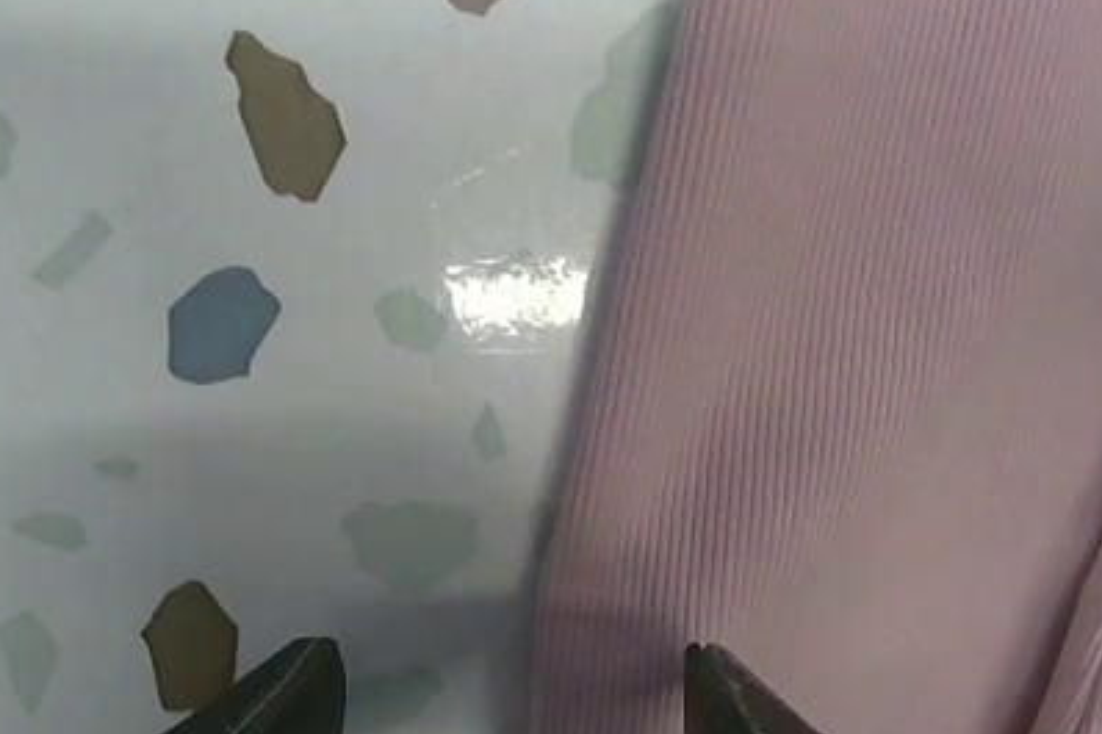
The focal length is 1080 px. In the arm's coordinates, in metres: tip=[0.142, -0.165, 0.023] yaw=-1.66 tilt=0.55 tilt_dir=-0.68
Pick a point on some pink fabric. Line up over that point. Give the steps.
Pink fabric: at (1009, 416)
Spot straight below the gripper: (480, 611)
Offset right in the image: about 0.092 m
Offset up in the image: about 0.021 m
Image right, in the arm's axes = (cos(yaw), sin(yaw)) = (cos(-1.66), sin(-1.66)) = (-0.089, -0.996)
Image up, in the arm's axes = (-sin(yaw), cos(yaw)) = (0.996, -0.089)
Move = offset right * image right + offset up * image up = 0.092 * (-0.089, -0.996) + 0.021 * (0.996, -0.089) = (0.013, -0.094) m
Goal = tip + move = (0.142, -0.165) + (0.013, -0.094) = (0.155, -0.259) m
Length of the move = sqrt(0.013^2 + (-0.094)^2) = 0.095 m
Lined up to begin with (within 0.02 m)? 0.095 >= 0.02, so no
